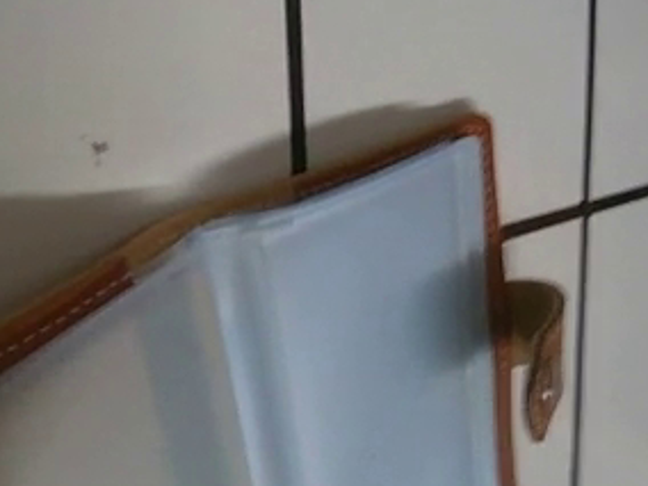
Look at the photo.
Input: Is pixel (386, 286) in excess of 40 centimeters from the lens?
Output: no
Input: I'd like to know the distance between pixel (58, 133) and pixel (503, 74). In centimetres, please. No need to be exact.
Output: 11
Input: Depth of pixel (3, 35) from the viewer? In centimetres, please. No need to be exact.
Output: 12
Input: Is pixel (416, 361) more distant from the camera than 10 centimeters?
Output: yes
